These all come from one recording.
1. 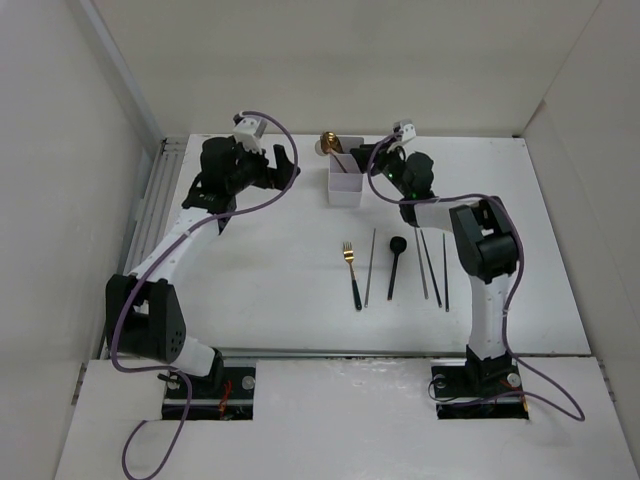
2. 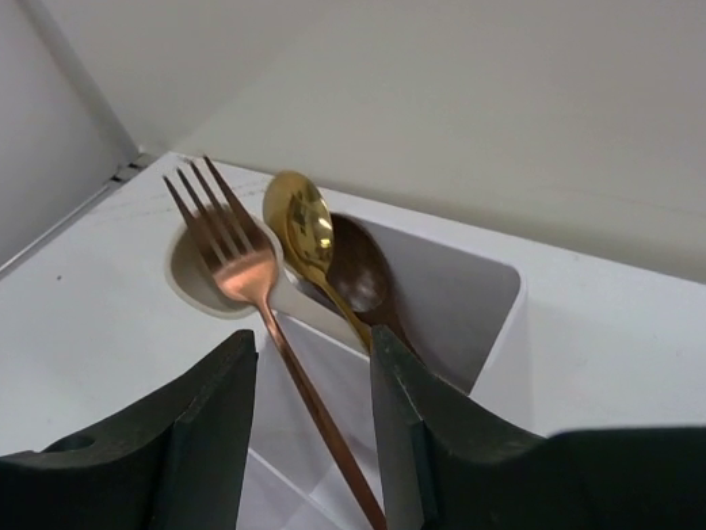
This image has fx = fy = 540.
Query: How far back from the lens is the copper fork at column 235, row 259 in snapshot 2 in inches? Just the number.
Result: 8.5
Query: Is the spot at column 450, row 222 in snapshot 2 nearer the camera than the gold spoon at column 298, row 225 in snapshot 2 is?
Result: no
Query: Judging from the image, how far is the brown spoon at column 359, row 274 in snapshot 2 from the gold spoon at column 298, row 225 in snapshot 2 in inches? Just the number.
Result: 1.3
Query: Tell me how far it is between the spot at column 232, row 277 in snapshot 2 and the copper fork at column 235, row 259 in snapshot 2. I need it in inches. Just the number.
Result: 0.3
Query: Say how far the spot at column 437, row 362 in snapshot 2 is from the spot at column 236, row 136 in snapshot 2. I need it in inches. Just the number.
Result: 14.7
